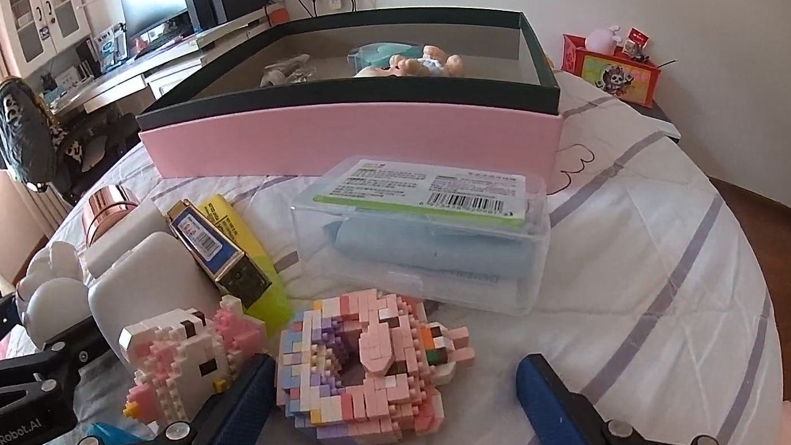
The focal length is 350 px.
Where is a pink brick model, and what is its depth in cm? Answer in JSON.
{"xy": [331, 366], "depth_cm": 10.7}
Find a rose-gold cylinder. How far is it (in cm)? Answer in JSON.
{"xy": [107, 205], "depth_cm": 14.5}
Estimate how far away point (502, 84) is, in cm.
13.4
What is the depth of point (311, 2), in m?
1.06
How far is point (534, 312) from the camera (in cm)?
12.4
